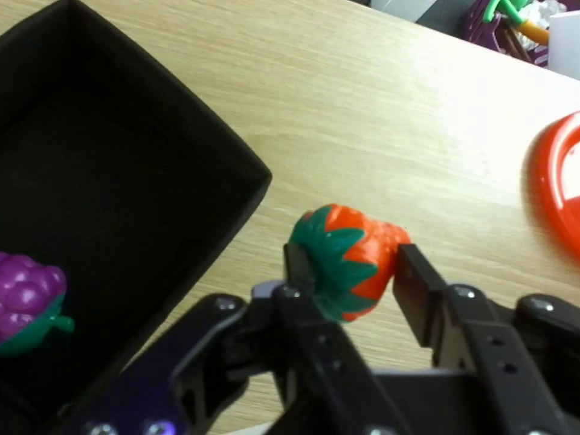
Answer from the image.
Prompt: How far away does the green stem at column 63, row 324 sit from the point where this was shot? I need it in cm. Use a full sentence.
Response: In this image, the depth of the green stem at column 63, row 324 is roughly 20.6cm.

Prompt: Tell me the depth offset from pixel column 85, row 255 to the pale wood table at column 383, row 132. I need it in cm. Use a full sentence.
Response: Along the optical axis, the pale wood table at column 383, row 132 lies beyond pixel column 85, row 255 by 7.7cm.

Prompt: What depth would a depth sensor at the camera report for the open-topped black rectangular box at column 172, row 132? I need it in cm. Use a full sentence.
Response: The depth at the open-topped black rectangular box at column 172, row 132 is 25.6cm.

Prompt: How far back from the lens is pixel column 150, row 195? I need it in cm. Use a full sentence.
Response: As far as I can tell, pixel column 150, row 195 is 25.7cm from the camera.

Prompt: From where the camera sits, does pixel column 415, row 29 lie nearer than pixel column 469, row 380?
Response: No

